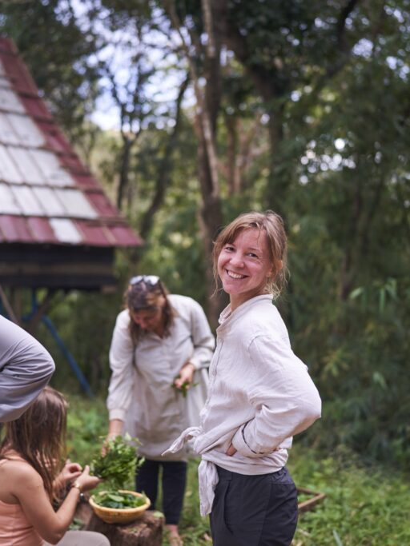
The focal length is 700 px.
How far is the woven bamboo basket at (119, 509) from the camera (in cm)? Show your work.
Endpoints: (88, 502), (150, 502)
Actual size ≈ 30.8 cm
Size in the image = 150 - 88 = 62 px
Depth = focal length * actual size / size in the image = 700 * 30.8 / 62 = 347.7 cm
